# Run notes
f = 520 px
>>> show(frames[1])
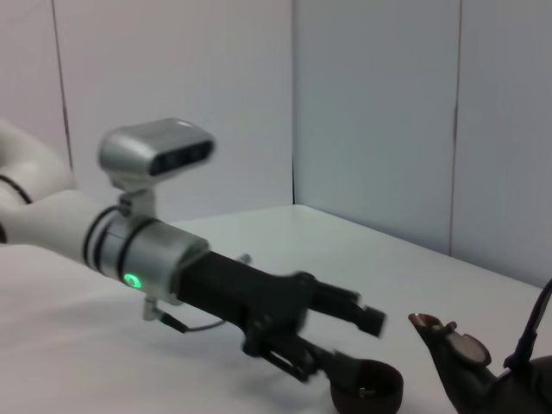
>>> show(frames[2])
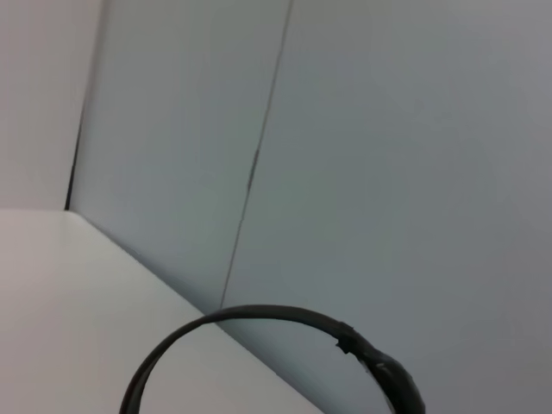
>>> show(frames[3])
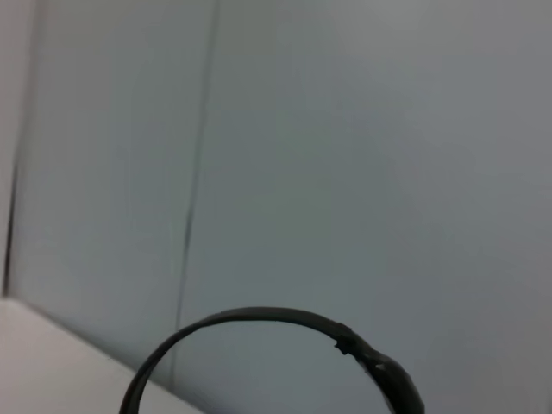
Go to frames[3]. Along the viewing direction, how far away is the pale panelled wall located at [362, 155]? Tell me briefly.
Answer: Somewhere near 0.443 metres.
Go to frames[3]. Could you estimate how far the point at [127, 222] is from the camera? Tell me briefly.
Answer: 0.649 metres, roughly.
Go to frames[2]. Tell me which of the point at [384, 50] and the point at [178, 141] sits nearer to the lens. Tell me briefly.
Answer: It looks like the point at [384, 50] is nearer.
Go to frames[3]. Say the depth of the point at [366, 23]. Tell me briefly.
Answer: 0.440 metres, roughly.
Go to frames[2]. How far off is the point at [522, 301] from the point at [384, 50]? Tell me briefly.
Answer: About 0.231 metres.
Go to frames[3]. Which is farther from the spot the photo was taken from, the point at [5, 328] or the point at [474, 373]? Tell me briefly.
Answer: Farther: the point at [5, 328]
